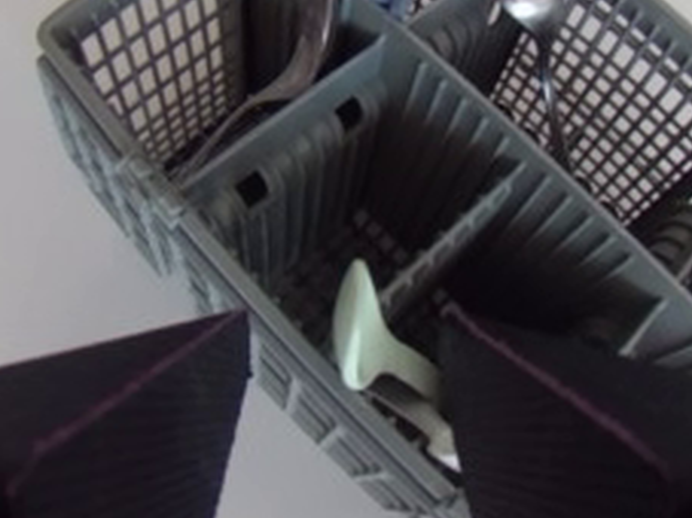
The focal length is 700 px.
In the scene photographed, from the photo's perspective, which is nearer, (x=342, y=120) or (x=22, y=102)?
(x=342, y=120)

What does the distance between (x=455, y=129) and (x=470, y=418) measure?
88 mm

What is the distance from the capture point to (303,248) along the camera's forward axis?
0.795 ft

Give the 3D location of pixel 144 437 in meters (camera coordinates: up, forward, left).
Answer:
(-0.022, 0.079, 0.024)

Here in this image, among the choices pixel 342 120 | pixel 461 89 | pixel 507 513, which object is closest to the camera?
pixel 507 513

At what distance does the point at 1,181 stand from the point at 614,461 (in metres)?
0.27

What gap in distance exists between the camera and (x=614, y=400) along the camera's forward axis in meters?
0.08

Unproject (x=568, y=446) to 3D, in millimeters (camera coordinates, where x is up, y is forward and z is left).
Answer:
(-24, 81, -27)

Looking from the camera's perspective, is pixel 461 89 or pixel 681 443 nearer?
pixel 681 443

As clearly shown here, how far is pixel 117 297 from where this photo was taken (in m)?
0.26

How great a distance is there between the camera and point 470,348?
11.9 centimetres

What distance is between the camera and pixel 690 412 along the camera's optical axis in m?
0.07

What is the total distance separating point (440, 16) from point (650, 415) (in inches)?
5.83

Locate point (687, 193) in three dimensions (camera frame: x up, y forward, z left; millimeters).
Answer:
(18, 202, -109)

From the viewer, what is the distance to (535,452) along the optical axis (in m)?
0.09

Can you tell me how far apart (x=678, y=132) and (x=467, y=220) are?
0.312 ft

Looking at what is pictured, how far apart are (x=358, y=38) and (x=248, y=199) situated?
0.178 feet

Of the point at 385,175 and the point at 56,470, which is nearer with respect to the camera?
the point at 56,470

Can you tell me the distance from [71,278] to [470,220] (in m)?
0.17

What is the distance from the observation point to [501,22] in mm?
209

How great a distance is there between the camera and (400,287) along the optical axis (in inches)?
6.54

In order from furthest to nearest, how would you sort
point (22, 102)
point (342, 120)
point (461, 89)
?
point (22, 102) > point (342, 120) > point (461, 89)

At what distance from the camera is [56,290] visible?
10.12 inches
